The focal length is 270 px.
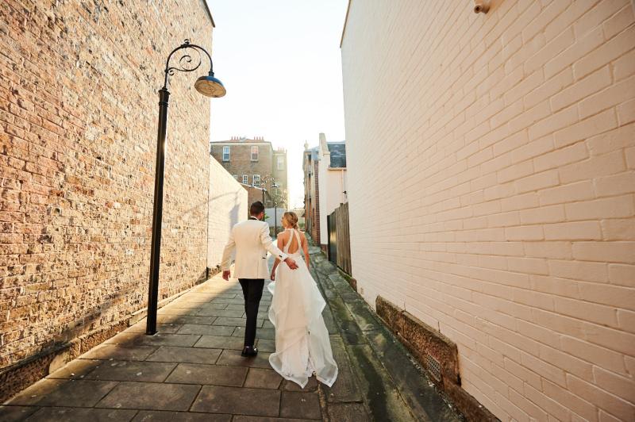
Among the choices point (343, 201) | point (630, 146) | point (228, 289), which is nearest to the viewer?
point (630, 146)

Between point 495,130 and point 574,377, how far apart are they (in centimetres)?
159

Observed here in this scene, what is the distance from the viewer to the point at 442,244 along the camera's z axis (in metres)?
2.78

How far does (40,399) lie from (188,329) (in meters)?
1.92

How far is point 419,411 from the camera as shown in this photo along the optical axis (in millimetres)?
2477

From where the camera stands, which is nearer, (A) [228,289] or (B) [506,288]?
(B) [506,288]

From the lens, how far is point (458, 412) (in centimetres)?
239

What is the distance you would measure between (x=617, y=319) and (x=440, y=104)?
7.13ft

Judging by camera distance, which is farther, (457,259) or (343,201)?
(343,201)

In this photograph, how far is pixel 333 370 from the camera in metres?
3.14

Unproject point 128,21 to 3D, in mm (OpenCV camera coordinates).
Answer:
(-3160, -3173, 4551)

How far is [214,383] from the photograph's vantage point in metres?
2.84

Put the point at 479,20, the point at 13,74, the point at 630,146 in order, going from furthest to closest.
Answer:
1. the point at 13,74
2. the point at 479,20
3. the point at 630,146

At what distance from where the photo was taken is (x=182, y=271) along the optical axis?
675cm

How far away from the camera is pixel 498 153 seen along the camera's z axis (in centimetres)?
198

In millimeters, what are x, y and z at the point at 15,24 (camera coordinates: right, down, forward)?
(-2992, -1844, 2689)

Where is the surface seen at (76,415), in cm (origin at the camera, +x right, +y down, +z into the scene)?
(-203, 172, 229)

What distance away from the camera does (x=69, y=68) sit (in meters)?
3.31

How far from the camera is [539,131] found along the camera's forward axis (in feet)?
5.39

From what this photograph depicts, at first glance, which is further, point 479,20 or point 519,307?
point 479,20

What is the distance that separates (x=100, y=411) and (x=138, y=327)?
7.49ft

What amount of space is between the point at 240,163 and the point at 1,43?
3410 cm

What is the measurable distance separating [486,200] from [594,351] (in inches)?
42.8
